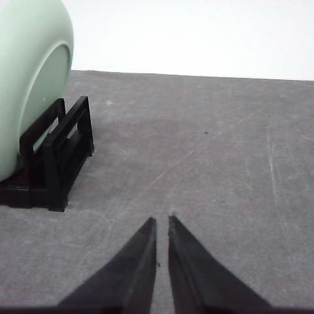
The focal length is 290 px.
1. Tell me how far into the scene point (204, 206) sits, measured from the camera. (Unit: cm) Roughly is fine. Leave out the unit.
31
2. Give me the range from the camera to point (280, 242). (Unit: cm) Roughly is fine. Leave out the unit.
27
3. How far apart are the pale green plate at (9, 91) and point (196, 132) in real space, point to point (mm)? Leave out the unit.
281
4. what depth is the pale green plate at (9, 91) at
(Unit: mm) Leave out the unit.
221
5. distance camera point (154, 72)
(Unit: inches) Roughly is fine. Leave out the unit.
27
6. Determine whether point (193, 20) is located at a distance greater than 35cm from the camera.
yes
